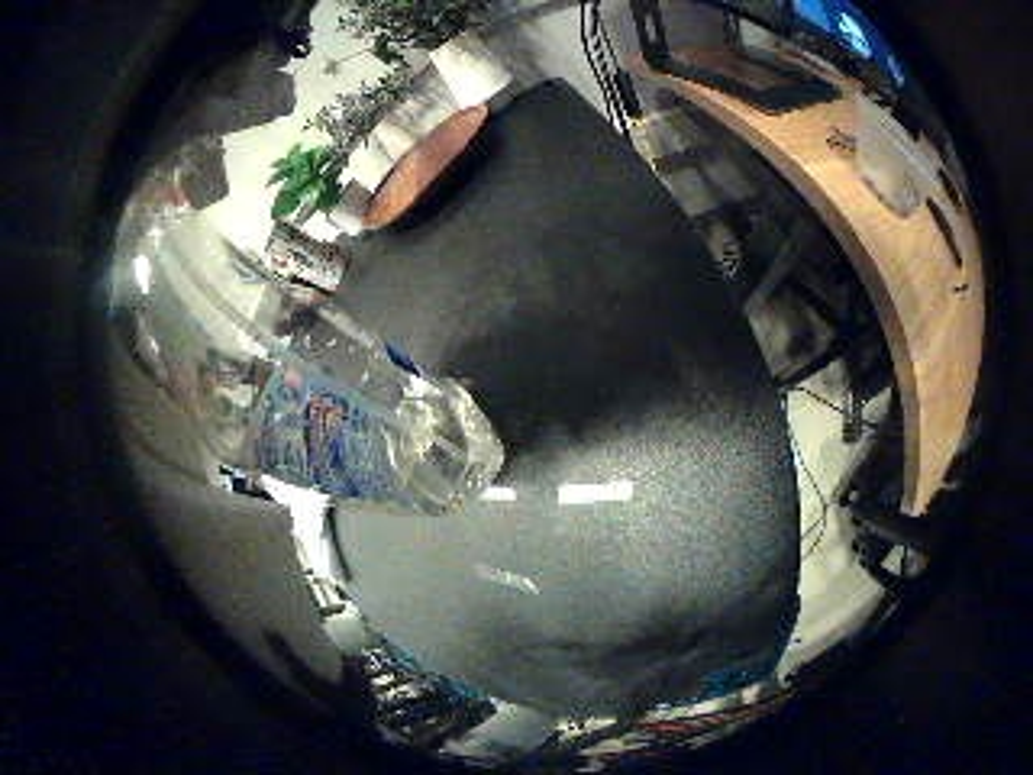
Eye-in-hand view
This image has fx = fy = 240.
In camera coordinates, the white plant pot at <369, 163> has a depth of 35 centimeters.
